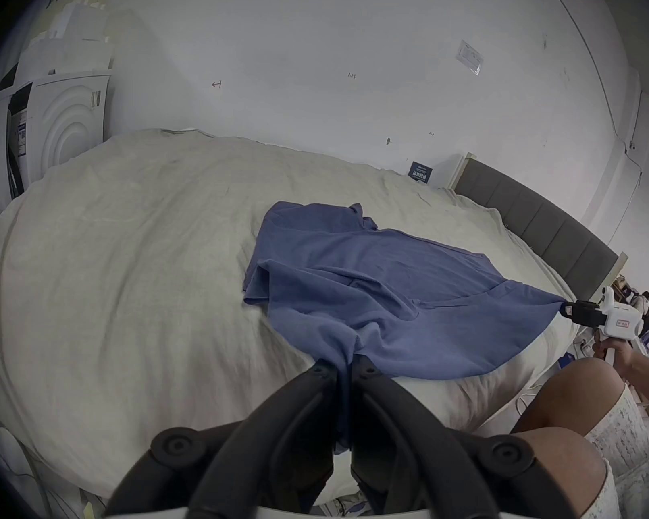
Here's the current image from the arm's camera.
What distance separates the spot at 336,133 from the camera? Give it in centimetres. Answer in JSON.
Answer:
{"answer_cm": 110.5}
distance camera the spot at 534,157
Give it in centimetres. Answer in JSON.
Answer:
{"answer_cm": 138.9}
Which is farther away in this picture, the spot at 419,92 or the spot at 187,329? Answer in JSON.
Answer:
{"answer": "spot at 419,92"}
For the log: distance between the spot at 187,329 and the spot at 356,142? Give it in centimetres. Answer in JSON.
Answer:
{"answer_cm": 123.7}
